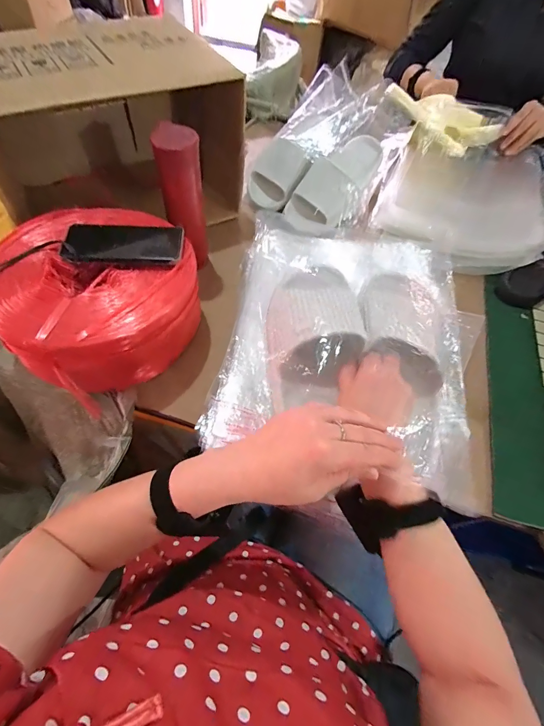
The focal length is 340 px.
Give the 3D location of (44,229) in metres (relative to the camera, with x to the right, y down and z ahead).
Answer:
(-0.344, -0.198, 0.515)

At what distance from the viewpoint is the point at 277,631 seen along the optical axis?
1.063 ft

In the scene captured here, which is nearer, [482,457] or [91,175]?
[482,457]

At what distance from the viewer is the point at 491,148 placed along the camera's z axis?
2.912 ft

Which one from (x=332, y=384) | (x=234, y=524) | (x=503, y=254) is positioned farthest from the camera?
(x=503, y=254)

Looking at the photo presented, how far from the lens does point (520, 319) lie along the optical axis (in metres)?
0.697

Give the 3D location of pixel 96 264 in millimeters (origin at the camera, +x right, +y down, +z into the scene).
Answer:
(-259, -142, 502)

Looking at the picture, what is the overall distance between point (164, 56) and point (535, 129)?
2.721 feet

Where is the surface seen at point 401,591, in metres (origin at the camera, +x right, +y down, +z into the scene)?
(0.122, 0.218, 0.317)

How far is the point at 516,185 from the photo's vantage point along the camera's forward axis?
0.837m

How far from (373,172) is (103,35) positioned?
577 millimetres

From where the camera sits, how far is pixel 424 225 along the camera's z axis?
760mm

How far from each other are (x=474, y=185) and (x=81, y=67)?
809 mm

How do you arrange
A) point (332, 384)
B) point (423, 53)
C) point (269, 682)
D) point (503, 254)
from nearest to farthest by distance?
point (269, 682) < point (332, 384) < point (503, 254) < point (423, 53)

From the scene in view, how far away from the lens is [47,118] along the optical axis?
0.650m

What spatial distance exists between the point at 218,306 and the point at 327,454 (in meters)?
0.424

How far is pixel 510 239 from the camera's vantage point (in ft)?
2.426

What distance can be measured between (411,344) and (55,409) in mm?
512

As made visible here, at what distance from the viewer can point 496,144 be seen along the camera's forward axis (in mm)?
882

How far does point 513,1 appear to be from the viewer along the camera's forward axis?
0.917 m

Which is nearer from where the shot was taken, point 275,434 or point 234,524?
point 275,434

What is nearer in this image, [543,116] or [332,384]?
[332,384]

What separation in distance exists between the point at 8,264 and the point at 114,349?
0.195m
